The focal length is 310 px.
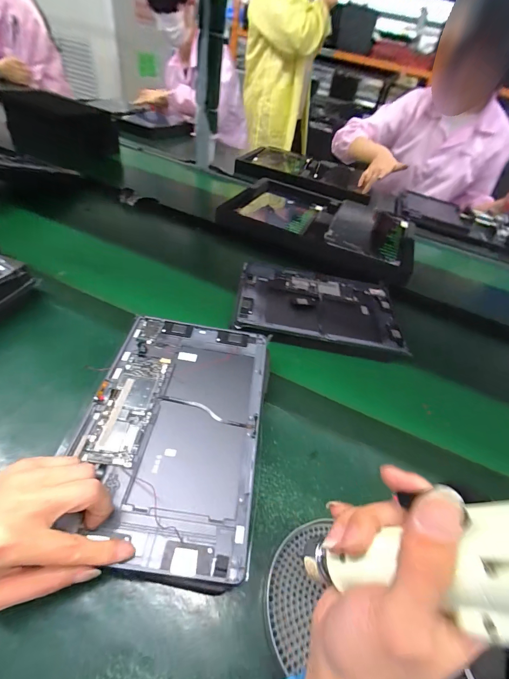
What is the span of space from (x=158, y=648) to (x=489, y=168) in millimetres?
1435

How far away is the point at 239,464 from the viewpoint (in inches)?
11.24

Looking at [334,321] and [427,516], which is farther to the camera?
[334,321]

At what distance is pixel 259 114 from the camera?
152.2cm

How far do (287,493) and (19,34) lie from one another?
1.910 meters

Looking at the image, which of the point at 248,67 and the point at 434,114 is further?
the point at 248,67

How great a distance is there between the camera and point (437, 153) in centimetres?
104.6

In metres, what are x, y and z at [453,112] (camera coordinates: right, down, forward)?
(0.622, -0.712, 0.959)

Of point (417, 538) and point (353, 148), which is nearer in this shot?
point (417, 538)

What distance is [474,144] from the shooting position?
995 mm

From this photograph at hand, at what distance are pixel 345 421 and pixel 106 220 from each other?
658 mm

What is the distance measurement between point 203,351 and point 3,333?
0.810 feet

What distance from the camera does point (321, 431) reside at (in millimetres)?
351

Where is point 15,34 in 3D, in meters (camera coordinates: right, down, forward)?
(-0.961, -1.224, 1.231)

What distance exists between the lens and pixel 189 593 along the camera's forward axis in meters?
0.242

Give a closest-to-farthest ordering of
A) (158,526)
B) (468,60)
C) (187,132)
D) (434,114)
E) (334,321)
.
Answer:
(158,526)
(334,321)
(468,60)
(434,114)
(187,132)

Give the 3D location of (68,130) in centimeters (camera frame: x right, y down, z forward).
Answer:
(-51.5, -58.1, 85.0)

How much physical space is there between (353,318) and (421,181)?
88.8 centimetres

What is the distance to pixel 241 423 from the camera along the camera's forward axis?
315 millimetres

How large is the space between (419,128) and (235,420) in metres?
1.193

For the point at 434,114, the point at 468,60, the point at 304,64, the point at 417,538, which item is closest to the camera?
the point at 417,538

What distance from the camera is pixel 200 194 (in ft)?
2.743

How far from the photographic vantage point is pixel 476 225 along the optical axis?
2.984 feet
